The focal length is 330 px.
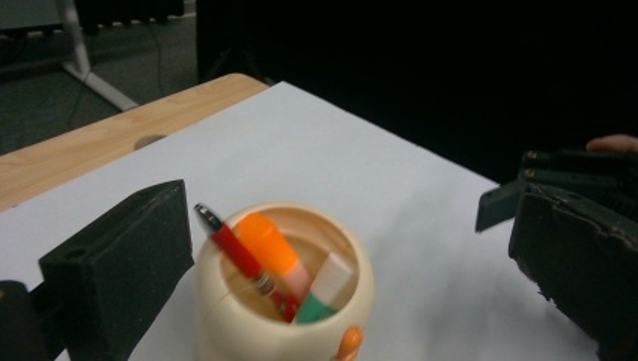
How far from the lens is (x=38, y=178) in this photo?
0.326 metres

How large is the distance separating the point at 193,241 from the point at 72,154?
0.194 m

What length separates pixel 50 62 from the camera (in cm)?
154.6

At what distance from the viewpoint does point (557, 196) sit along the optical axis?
0.074 meters

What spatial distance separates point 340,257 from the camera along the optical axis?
0.204m

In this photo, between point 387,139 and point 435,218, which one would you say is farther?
point 387,139

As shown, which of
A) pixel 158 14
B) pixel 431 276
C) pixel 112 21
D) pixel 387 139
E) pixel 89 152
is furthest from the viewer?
pixel 158 14

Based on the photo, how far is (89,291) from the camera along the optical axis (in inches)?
2.17

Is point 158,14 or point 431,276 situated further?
point 158,14

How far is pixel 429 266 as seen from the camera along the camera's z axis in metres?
0.331

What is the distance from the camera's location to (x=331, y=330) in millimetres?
158

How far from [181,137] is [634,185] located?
0.406m

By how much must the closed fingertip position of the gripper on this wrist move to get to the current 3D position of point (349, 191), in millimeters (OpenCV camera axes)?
(27, 5, 276)

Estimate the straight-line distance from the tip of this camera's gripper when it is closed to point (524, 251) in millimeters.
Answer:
54

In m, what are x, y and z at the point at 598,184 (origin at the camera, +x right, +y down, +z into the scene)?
(0.164, 0.002, 0.190)

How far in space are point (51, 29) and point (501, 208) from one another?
2.285 meters

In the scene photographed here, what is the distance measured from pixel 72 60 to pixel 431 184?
6.132ft

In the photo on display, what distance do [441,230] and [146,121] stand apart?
399 mm

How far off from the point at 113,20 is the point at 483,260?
7.786ft

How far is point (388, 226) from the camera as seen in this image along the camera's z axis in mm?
361

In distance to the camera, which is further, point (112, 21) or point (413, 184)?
point (112, 21)

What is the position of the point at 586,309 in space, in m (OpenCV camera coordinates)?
(0.054, 0.026, 0.066)

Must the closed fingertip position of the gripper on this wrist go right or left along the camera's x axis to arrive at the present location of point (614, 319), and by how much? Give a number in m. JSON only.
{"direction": "right", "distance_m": 0.046}

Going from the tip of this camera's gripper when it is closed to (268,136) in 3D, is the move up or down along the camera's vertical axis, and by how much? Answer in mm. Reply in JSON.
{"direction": "up", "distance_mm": 67}

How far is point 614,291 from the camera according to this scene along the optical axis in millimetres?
61

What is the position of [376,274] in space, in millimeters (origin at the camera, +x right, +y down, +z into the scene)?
(55, 89, 309)

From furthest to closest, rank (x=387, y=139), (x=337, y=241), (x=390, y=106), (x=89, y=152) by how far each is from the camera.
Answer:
(x=390, y=106), (x=387, y=139), (x=89, y=152), (x=337, y=241)
